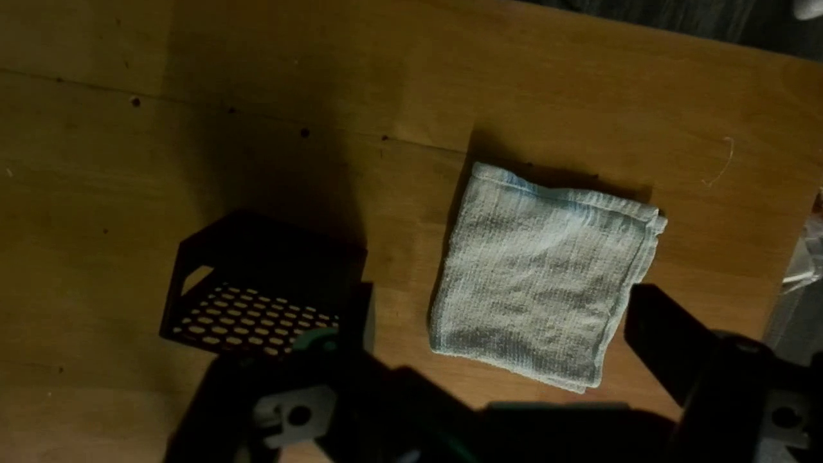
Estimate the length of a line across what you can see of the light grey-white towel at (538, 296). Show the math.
Real size ≈ 19.9 cm
Edge pixels: (517, 372), (569, 189)
Apparent size = sqrt((569 - 517)^2 + (372 - 189)^2) = 190 px
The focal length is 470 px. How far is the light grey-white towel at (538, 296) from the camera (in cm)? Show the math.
Depth = focal length * real size / apparent size = 470 * 19.9 / 190 = 49.2 cm
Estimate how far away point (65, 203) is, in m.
0.467
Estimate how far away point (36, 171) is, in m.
0.459
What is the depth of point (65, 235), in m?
0.475
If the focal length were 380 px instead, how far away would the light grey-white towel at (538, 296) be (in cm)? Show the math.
Depth = focal length * real size / apparent size = 380 * 19.9 / 190 = 39.8 cm
